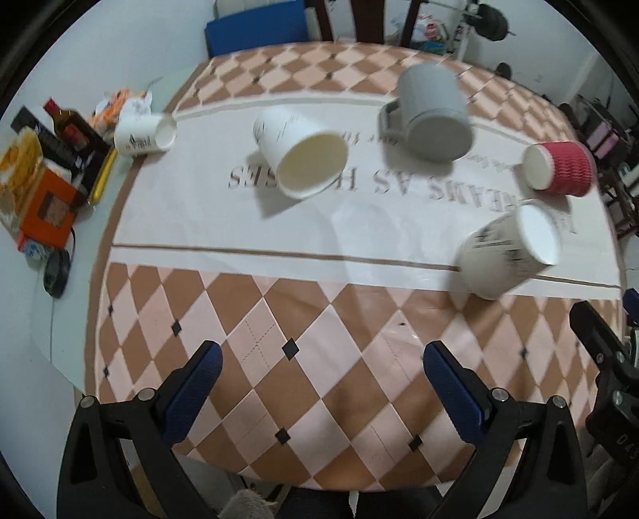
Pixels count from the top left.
Of the small white cup near 146,134 and the white printed cup near 511,252, which has the smaller depth?

white printed cup

What is the Euclidean distance between the spot at pixel 483,301 and the white printed cup near 511,252, in centimetres? Leave out the unit.

7.3

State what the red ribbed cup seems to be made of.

It seems to be made of paper or cardboard.

Determine the distance from the spot at pixel 356,84 to the grey mug near 433,114. (Unit: centimetres) Leave out the unit.

16.9

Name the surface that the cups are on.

A table with a patterned covering

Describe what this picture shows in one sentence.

Several cups and a grey mug sit on a table with a diamond-patterned covering, with two dark gripper arms with blue pads in the foreground and assorted items at the left edge.

Could you work out the distance between the white paper cup near 302,154 and the small white cup near 146,134, in centimetres? Leave out the unit.

23.8

